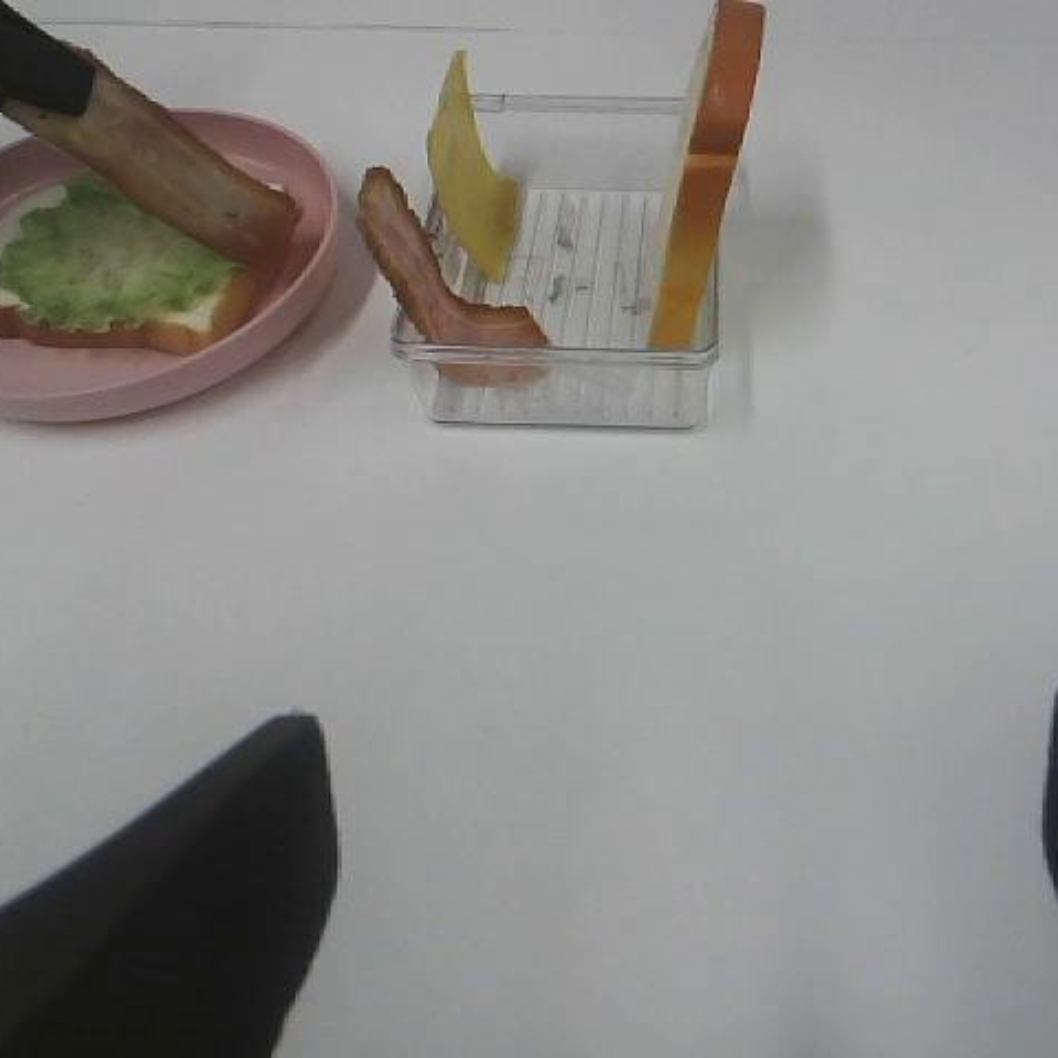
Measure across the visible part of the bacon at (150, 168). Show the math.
Real size ≈ 3.8 cm
Endpoints: (131, 198), (180, 125)
Apparent size = √((180 - 131)² + (198 - 125)²) = 88 px
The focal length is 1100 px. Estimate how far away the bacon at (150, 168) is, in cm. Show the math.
Depth = focal length · real size / apparent size = 1100 · 3.8 / 88 = 47.5 cm
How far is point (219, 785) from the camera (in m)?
0.099
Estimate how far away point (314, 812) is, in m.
0.113
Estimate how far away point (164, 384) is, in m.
0.463
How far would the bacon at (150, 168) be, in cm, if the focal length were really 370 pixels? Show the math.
Depth = focal length · real size / apparent size = 370 · 3.8 / 88 = 16.0 cm
